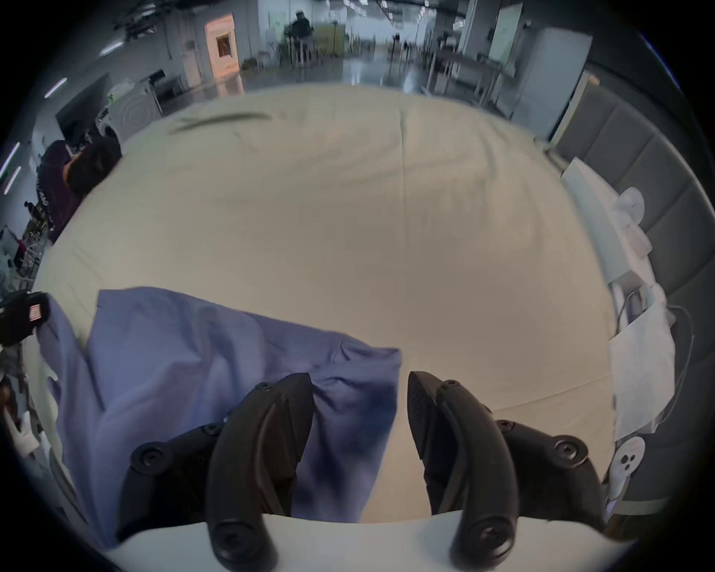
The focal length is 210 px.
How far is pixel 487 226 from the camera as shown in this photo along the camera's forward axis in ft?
0.622

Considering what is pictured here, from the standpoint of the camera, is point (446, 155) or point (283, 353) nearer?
point (283, 353)

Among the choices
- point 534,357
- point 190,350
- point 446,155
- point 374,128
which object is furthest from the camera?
point 374,128

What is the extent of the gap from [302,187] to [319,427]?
22.1 cm

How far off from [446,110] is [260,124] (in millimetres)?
419

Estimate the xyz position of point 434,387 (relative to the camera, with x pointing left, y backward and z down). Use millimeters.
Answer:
(-44, -107, 58)

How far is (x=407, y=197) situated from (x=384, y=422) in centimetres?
20.9

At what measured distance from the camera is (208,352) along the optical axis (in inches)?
6.39

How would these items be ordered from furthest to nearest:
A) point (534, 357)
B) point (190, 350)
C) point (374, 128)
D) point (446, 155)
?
point (374, 128)
point (446, 155)
point (190, 350)
point (534, 357)

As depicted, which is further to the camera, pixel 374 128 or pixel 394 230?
pixel 374 128

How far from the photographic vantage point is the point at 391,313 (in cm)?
14.5

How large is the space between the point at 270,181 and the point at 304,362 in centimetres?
18.8

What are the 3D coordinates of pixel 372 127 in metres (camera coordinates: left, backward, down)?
(-0.024, -0.270, -0.246)

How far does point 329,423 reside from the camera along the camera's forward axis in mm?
146

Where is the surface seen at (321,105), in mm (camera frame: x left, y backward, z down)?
(70, -316, -355)

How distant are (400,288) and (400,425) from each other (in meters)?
0.109

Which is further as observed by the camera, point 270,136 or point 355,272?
point 270,136

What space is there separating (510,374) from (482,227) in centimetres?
14.3

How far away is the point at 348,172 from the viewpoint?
0.210m

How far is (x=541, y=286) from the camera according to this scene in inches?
6.43

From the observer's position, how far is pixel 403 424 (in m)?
0.142

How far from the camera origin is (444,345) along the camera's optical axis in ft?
0.447

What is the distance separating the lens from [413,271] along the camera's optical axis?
0.526ft
